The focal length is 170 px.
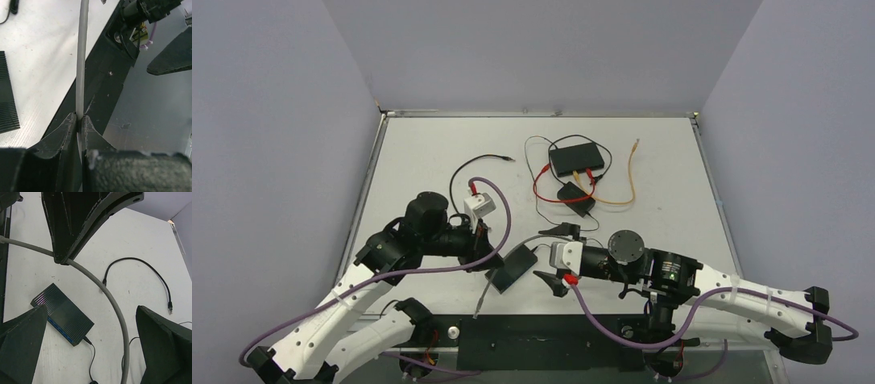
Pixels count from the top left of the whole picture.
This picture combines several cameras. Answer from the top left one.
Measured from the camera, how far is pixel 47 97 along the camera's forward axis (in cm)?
35.8

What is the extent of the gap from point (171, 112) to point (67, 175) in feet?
1.966

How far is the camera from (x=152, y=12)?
16.16 inches

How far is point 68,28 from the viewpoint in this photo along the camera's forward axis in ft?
1.311

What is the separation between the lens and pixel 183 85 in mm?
672

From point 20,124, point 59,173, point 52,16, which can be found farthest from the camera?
point 52,16

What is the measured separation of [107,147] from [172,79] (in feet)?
2.045

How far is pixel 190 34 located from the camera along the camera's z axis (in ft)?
0.569

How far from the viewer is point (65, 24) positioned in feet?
1.299

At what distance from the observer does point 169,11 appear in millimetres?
408

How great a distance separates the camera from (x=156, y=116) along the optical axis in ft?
1.846

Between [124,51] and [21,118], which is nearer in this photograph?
[21,118]

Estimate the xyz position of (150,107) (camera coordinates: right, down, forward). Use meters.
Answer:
(0.169, 0.036, 0.550)

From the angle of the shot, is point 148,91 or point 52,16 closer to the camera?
point 52,16

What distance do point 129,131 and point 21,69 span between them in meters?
0.325

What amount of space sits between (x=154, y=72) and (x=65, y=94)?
10.02 inches

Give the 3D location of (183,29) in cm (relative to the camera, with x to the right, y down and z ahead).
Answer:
(34.6, -26.2, 70.5)
